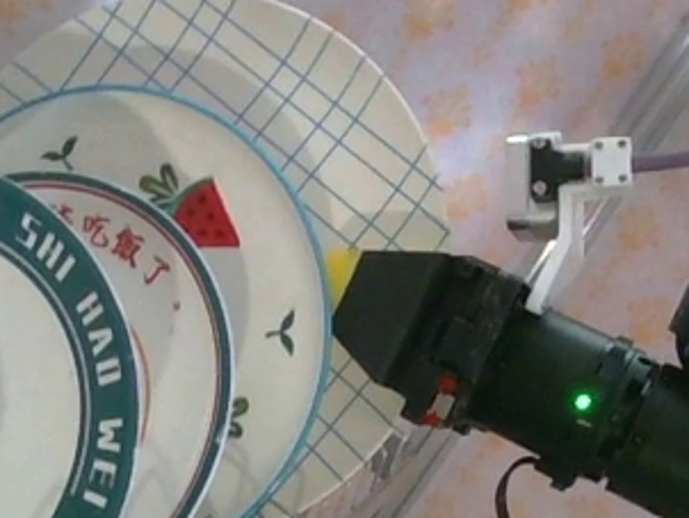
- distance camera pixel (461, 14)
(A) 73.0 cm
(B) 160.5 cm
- A
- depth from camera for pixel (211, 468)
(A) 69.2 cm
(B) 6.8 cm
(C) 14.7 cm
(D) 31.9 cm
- D
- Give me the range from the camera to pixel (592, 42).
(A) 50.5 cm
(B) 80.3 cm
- B
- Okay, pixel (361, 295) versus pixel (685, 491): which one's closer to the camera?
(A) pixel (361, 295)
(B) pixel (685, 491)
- B
